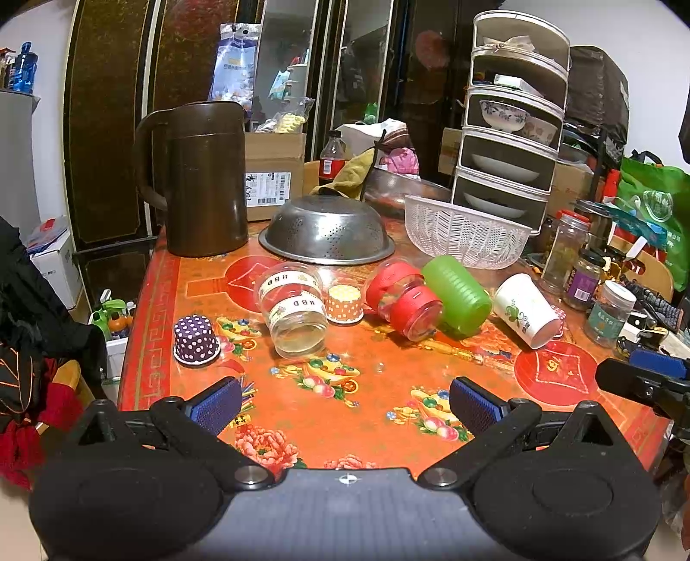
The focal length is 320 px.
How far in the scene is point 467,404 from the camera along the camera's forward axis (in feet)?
0.392

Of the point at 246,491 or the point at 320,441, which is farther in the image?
the point at 320,441

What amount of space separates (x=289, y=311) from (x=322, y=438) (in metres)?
0.110

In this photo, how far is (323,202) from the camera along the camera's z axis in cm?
56.7

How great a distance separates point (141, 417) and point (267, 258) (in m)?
0.428

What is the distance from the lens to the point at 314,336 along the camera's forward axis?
0.300 m

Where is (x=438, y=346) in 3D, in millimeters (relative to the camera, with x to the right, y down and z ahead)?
(103, 45, 341)

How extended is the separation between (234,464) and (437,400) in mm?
242

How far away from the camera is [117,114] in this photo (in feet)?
2.261

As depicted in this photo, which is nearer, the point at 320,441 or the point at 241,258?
the point at 320,441

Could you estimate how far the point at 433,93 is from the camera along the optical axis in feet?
3.747

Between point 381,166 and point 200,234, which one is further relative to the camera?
point 381,166

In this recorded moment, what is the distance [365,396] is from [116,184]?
41.57 inches

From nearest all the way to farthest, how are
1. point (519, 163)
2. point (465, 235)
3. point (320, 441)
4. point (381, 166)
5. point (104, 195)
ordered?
point (320, 441)
point (465, 235)
point (519, 163)
point (381, 166)
point (104, 195)

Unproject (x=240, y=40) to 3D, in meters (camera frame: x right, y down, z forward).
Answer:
(-0.333, -0.853, 0.732)

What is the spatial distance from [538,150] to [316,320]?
1.861ft

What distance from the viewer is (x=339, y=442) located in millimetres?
228

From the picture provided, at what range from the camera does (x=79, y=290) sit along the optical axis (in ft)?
2.875

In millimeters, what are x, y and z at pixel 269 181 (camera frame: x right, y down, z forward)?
(-153, -254, 614)

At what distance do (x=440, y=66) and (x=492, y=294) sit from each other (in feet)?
3.928

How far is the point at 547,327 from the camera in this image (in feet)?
1.047

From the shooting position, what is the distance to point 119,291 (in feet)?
3.247

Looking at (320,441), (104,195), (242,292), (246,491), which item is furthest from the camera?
(104,195)
